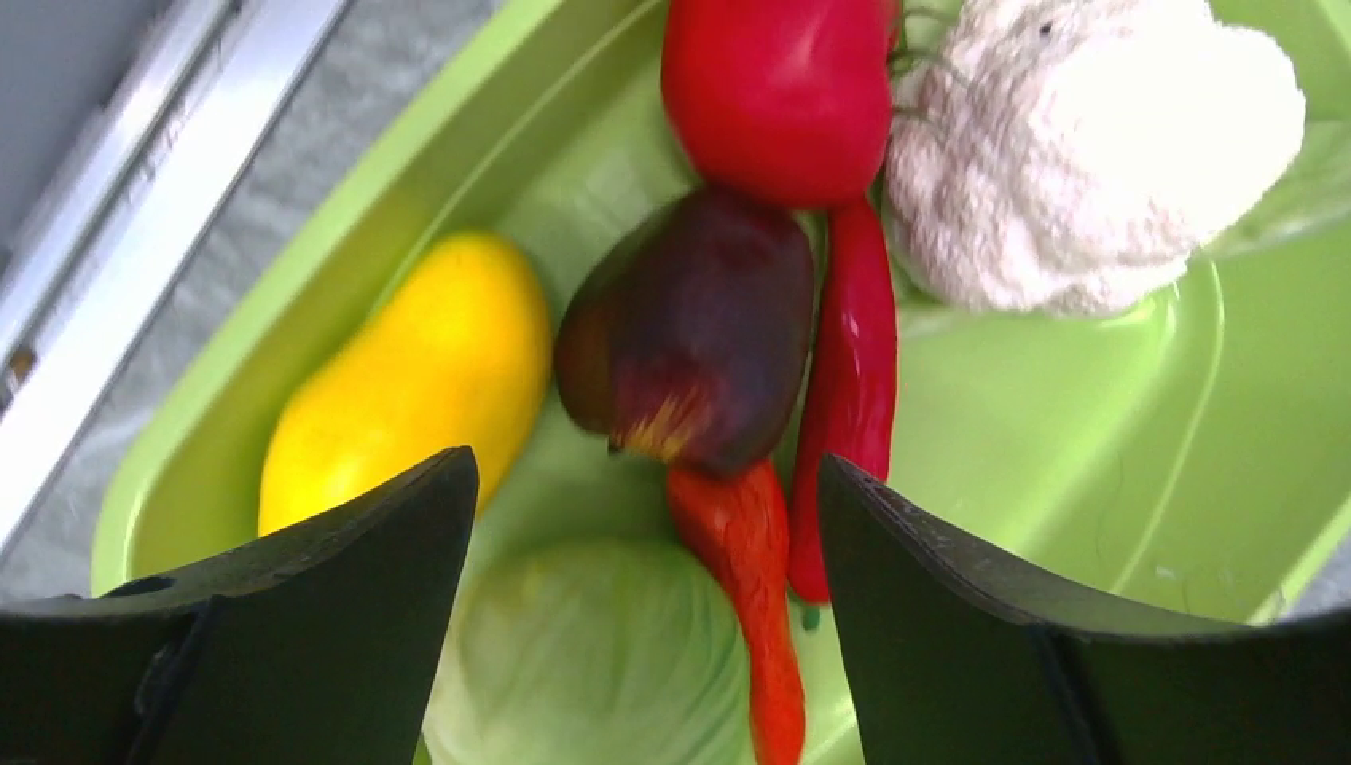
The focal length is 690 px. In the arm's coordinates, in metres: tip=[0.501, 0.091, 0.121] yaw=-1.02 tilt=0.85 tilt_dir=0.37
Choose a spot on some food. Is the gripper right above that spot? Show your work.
Food: at (693, 327)
Spot straight below the gripper: (622, 442)
Offset right in the picture ≈ 0.017 m
Offset up in the picture ≈ 0.032 m
Picture right, in the arm's axes = (cos(yaw), sin(yaw)) = (cos(-1.02), sin(-1.02)) = (0.523, -0.852)
Picture up, in the arm's axes = (-sin(yaw), cos(yaw)) = (0.852, 0.523)
Move = offset right · picture right + offset up · picture up = 0.017 · (0.523, -0.852) + 0.032 · (0.852, 0.523) = (0.036, 0.002) m
New position = tip + move = (0.501, 0.091) + (0.036, 0.002) = (0.537, 0.093) m
Length of the move = √(0.036² + 0.002²) = 0.036 m
Lined up (within 0.02 m)? 0.036 ≥ 0.02, so no
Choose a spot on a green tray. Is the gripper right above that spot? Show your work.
Green tray: at (1037, 413)
Spot straight below the gripper: (622, 442)
Offset right in the picture ≈ 0.176 m
Offset up in the picture ≈ 0.001 m
Picture right, in the arm's axes = (cos(yaw), sin(yaw)) = (cos(-1.02), sin(-1.02)) = (0.523, -0.852)
Picture up, in the arm's axes = (-sin(yaw), cos(yaw)) = (0.852, 0.523)
Move = offset right · picture right + offset up · picture up = 0.176 · (0.523, -0.852) + 0.001 · (0.852, 0.523) = (0.093, -0.149) m
New position = tip + move = (0.501, 0.091) + (0.093, -0.149) = (0.594, -0.058) m
Length of the move = √(0.093² + (-0.149)²) = 0.176 m
Lined up (within 0.02 m)? 0.176 ≥ 0.02, so no
